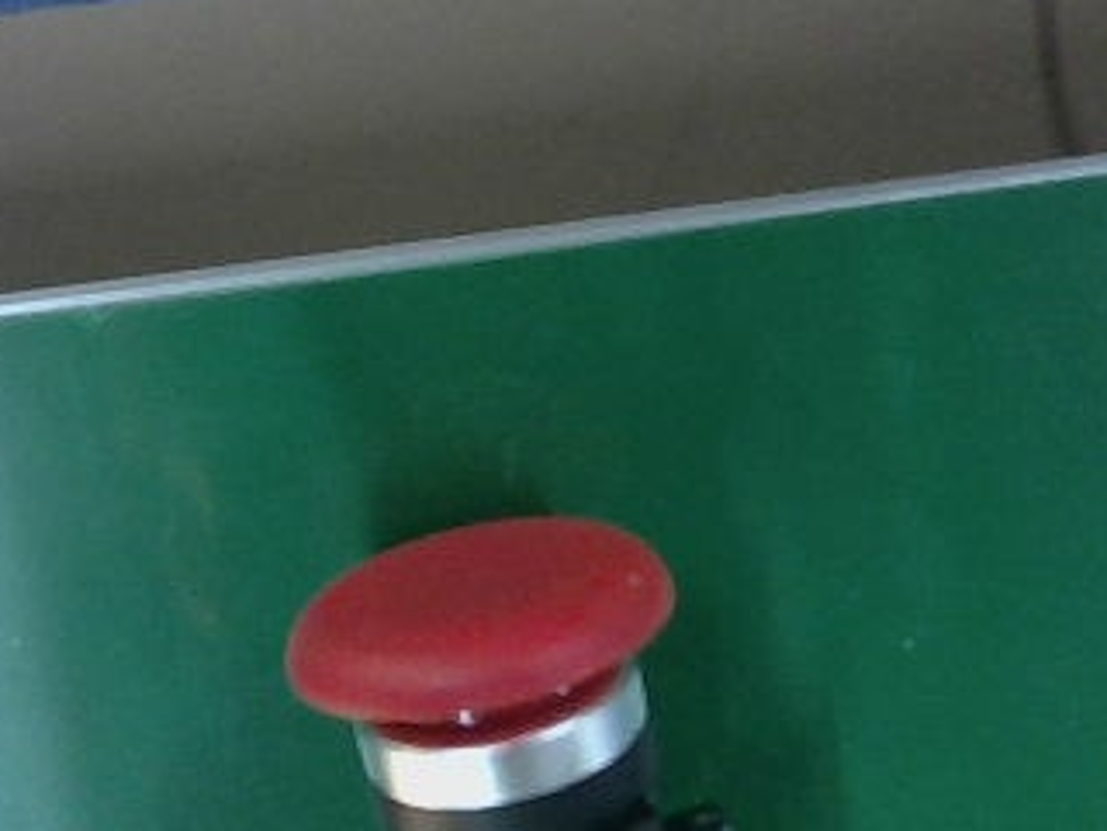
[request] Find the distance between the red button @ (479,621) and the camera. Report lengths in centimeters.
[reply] approx. 15.7 cm
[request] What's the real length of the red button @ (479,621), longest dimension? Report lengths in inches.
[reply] approx. 1.5 in
